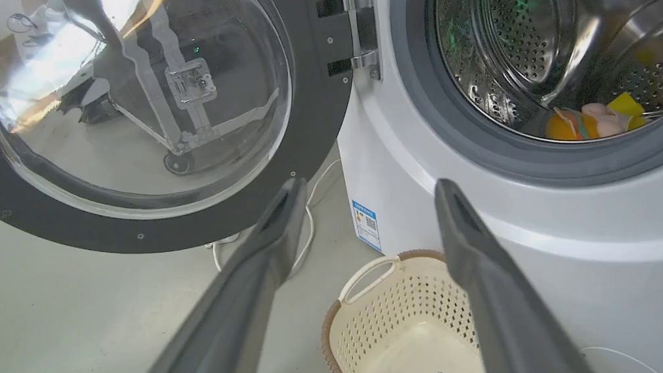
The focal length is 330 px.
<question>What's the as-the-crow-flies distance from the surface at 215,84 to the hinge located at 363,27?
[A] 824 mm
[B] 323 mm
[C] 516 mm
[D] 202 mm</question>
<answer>D</answer>
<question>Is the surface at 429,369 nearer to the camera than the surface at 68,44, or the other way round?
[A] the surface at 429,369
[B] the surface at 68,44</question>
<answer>B</answer>
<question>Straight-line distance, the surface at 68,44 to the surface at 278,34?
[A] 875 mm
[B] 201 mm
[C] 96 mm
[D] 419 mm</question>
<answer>B</answer>
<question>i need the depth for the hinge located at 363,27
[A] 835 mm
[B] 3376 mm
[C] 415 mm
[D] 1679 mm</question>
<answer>C</answer>
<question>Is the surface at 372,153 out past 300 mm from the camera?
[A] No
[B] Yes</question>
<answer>B</answer>
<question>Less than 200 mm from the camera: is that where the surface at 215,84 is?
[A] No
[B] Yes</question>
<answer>A</answer>
